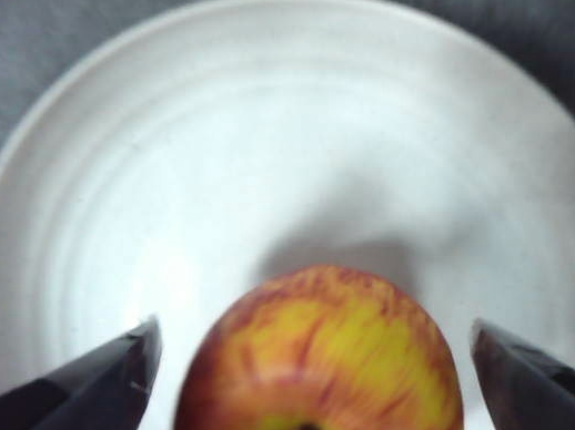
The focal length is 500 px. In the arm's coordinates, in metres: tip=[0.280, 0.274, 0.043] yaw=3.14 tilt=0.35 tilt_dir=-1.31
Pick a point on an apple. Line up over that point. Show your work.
Apple: pixel (321, 398)
Going straight down, the gripper lands at: (318, 333)
Gap right in the image ≈ 0.004 m
Gap up in the image ≈ -0.003 m
Image right, in the arm's axes = (cos(yaw), sin(yaw)) = (cos(3.14), sin(3.14)) = (-1.000, 0.002)
Image up, in the arm's axes = (-sin(yaw), cos(yaw)) = (-0.002, -1.000)
Move = gap right × image right + gap up × image up = 0.004 × (-1.000, 0.002) + (-0.003) × (-0.002, -1.000) = (-0.004, 0.003) m
Target = tip + move = (0.280, 0.274) + (-0.004, 0.003) = (0.276, 0.277) m
Length of the move = √((-0.004)² + 0.003²) = 0.005 m
Lined up before moving (within 0.02 m)? 0.005 < 0.02, so yes
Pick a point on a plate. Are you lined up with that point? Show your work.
Plate: pixel (289, 139)
Going straight down, the gripper lands at: (318, 333)
Gap right in the image ≈ -0.012 m
Gap up in the image ≈ 0.056 m
Image right, in the arm's axes = (cos(yaw), sin(yaw)) = (cos(3.14), sin(3.14)) = (-1.000, 0.002)
Image up, in the arm's axes = (-sin(yaw), cos(yaw)) = (-0.002, -1.000)
Move = gap right × image right + gap up × image up = -0.012 × (-1.000, 0.002) + 0.056 × (-0.002, -1.000) = (0.012, -0.056) m
Target = tip + move = (0.280, 0.274) + (0.012, -0.056) = (0.292, 0.218) m
Length of the move = √(0.012² + (-0.056)²) = 0.057 m
Lined up (within 0.02 m)? 0.057 ≥ 0.02, so no
